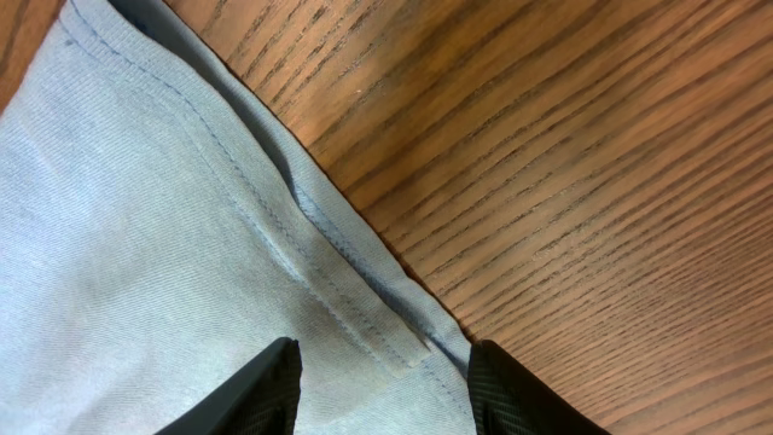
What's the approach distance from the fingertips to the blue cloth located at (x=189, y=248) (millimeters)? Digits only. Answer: 47
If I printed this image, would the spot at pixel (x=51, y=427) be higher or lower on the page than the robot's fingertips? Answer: Lower
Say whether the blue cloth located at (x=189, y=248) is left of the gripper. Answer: Yes
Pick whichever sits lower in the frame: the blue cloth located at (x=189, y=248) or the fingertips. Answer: The fingertips
